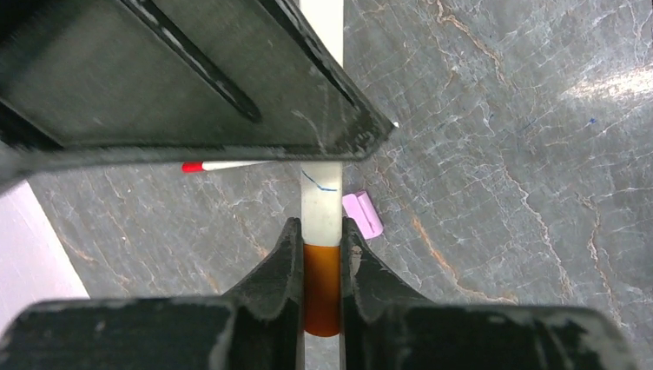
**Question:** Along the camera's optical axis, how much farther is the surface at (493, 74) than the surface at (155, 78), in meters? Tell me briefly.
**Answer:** About 0.168 meters.

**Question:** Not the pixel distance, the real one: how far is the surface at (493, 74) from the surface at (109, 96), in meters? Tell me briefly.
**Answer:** 0.239 meters or so.

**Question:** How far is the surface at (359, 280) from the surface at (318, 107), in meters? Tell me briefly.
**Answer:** That's roughly 0.044 meters.

